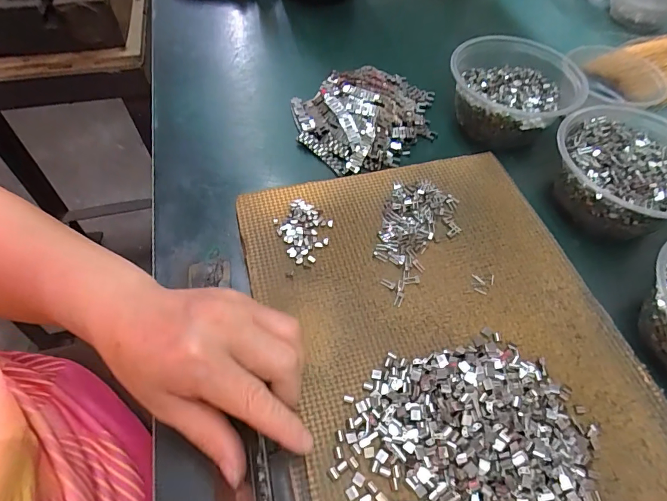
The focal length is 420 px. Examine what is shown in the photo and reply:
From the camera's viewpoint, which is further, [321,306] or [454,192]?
[454,192]

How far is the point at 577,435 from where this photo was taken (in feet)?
0.901

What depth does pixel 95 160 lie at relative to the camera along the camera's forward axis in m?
1.458

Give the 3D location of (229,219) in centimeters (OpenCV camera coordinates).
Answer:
(-9.4, -2.8, 37.0)

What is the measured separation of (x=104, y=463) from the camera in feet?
1.040

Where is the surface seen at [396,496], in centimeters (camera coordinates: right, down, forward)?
(3.7, 14.6, 25.1)

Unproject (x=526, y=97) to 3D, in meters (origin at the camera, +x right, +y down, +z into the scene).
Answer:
(0.208, -0.166, 0.446)

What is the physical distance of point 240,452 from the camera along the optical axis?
23.0cm

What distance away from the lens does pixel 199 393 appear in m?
0.223

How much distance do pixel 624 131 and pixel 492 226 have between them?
149 millimetres

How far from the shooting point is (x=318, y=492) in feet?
0.825

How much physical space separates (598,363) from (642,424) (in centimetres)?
4.4

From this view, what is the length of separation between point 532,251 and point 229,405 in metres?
0.278

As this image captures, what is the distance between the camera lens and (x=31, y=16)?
477 millimetres

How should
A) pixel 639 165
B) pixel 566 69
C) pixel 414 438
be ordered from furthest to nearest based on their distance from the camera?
1. pixel 566 69
2. pixel 639 165
3. pixel 414 438

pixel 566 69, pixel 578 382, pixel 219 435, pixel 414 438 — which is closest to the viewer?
pixel 219 435

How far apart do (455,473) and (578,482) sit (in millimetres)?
78

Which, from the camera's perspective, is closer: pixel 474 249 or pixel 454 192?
pixel 474 249

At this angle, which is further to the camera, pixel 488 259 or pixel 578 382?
pixel 488 259

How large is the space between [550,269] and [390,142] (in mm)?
190

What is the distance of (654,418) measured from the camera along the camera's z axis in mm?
287

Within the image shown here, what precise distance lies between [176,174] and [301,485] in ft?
0.955

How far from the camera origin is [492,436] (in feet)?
0.844
